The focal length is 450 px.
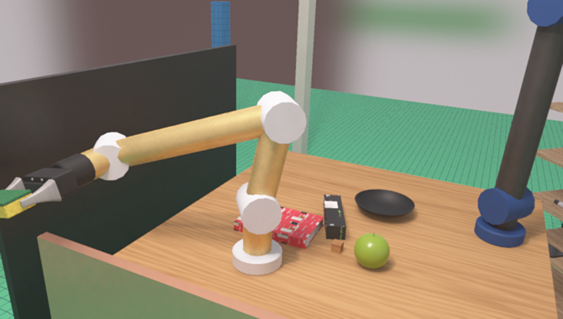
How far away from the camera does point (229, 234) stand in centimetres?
110.3

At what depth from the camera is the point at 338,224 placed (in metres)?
1.091

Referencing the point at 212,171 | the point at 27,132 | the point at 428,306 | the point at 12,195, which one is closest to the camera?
the point at 12,195

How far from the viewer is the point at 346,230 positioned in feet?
3.736

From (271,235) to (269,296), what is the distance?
131 millimetres

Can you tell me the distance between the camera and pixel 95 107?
3.681ft

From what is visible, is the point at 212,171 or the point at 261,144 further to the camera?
the point at 212,171

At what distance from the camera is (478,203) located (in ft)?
3.686

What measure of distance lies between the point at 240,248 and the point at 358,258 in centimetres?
25.4

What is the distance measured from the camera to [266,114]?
83.4cm

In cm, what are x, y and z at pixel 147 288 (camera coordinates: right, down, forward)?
(-21.7, 20.8, 73.4)

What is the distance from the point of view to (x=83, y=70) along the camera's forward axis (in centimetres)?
107.3

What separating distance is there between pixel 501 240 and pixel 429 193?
31.4cm

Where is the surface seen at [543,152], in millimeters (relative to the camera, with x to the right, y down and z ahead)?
(1078, -29, 1865)

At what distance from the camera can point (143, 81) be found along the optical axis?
49.38 inches

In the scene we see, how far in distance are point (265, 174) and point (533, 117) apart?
60.3cm

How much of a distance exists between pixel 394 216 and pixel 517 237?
0.946 feet

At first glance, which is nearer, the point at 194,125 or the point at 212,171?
the point at 194,125

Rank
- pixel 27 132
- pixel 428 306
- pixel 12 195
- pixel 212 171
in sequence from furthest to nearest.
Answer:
pixel 212 171, pixel 27 132, pixel 428 306, pixel 12 195

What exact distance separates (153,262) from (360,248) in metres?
0.447

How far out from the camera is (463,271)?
990 millimetres

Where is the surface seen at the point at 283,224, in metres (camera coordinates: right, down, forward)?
(0.004, 0.158, 1.109)

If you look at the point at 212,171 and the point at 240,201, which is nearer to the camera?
the point at 240,201
